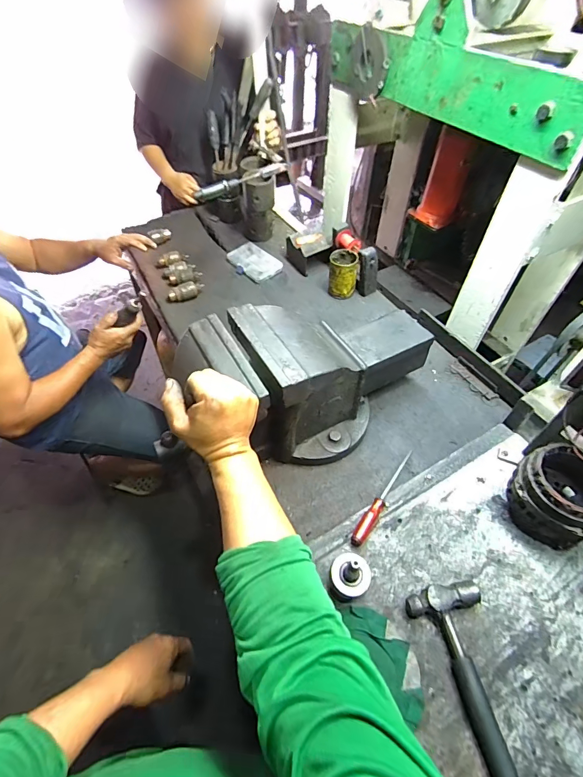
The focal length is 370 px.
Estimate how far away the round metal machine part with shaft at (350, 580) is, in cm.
53.8
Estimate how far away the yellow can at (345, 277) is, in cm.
103.5
